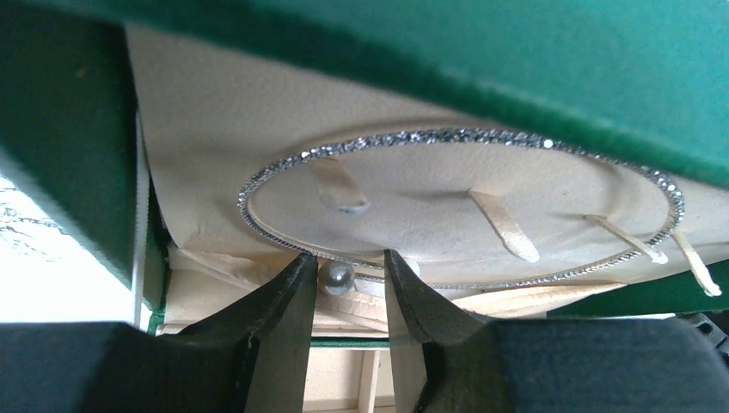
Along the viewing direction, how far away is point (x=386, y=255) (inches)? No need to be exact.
approx. 5 in
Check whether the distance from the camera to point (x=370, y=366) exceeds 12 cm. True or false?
true
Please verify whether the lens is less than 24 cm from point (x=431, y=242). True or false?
true
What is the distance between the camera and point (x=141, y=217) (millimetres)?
approx. 78 mm
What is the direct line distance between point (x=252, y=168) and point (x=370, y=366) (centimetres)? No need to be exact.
approx. 16 cm
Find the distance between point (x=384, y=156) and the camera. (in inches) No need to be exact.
approx. 3 in
